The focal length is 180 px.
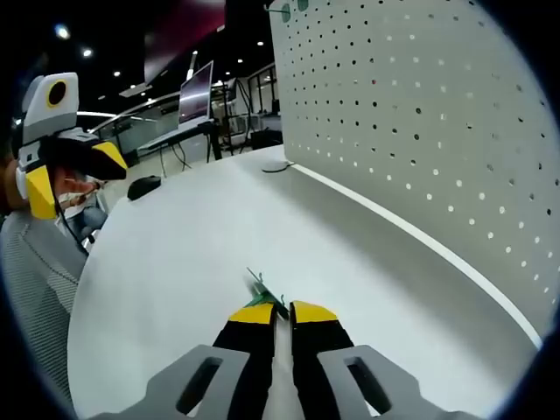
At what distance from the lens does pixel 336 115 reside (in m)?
0.206

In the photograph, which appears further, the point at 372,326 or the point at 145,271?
the point at 145,271

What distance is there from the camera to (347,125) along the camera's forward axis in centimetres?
19.8

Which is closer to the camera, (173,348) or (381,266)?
(173,348)

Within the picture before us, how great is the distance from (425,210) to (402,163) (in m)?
0.053

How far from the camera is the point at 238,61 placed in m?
3.827

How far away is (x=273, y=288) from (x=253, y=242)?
0.060 m

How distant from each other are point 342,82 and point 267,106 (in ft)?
18.571

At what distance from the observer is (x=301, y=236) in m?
0.185

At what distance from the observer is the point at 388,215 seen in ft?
0.647

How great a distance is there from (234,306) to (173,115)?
627.4 cm

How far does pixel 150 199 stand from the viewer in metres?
0.316

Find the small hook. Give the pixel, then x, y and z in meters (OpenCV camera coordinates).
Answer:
(265, 294), at (-0.013, 0.057, 0.127)

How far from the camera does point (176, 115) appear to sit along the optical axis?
438.7 centimetres

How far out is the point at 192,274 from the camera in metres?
0.152

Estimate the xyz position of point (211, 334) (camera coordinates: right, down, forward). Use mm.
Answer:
(-50, 83, 103)

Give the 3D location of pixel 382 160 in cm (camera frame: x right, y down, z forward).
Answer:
(10.8, -6.1, 17.4)
